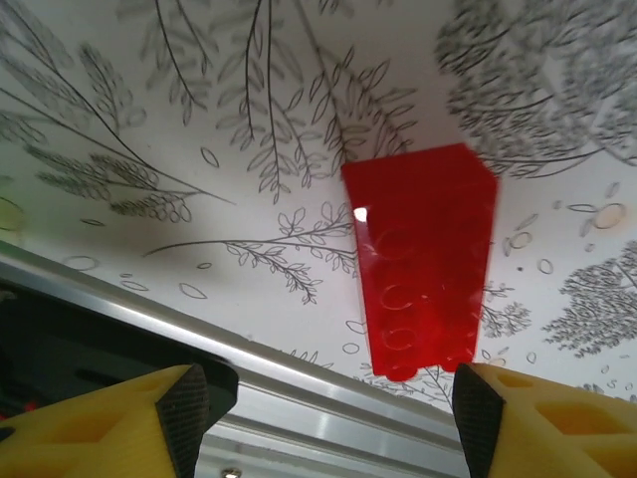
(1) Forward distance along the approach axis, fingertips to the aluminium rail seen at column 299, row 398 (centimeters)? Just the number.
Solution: 4.4
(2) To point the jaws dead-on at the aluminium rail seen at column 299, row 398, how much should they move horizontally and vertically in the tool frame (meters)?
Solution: 0.011 to the left; 0.055 down
